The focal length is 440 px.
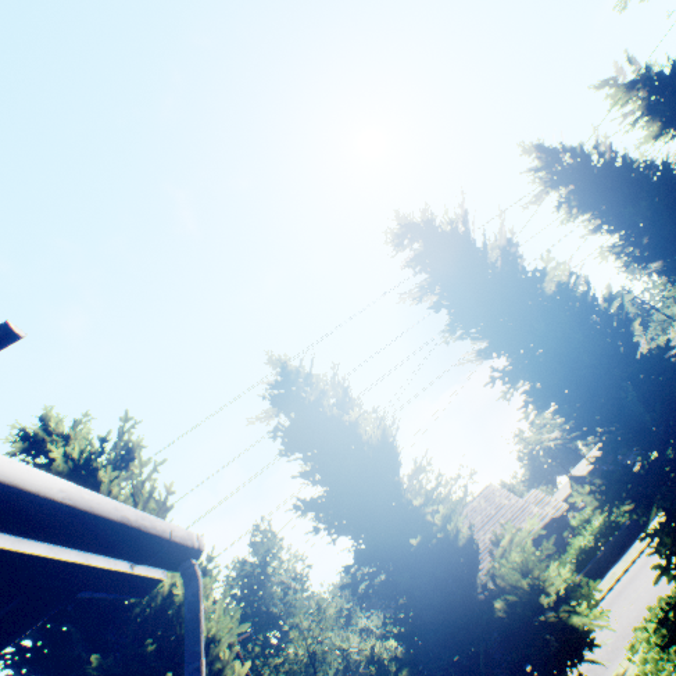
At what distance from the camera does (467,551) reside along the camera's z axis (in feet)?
26.3

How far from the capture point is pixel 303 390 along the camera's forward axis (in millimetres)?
11176

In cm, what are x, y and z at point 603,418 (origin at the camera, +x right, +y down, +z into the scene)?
(578, 173, 925)

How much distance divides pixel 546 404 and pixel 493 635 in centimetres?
444

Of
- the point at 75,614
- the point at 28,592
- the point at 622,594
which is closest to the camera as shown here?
the point at 28,592

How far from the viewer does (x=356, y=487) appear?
362 inches

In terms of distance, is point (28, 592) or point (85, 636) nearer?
point (28, 592)

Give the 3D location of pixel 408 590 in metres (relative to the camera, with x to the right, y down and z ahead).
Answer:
(1.26, 4.31, 7.80)

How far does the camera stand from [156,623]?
28.7ft

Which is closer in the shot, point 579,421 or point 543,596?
point 543,596

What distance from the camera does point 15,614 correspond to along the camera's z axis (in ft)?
9.32

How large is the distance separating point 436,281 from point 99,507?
10275mm

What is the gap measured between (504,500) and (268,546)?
2417 inches

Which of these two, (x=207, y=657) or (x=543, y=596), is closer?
(x=543, y=596)

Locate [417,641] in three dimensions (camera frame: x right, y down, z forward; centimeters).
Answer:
(151, 558, 843)

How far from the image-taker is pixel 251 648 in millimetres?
67552

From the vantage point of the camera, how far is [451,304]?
10702mm

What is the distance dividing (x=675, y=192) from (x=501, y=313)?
6.24 metres

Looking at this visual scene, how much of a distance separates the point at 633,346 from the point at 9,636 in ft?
36.5

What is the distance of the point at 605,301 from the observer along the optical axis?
31.3 feet

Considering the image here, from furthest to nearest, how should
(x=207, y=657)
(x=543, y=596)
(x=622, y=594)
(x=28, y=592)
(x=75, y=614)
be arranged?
(x=622, y=594) > (x=75, y=614) > (x=207, y=657) > (x=543, y=596) > (x=28, y=592)

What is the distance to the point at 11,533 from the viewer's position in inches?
79.7

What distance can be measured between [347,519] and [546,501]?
2444 centimetres
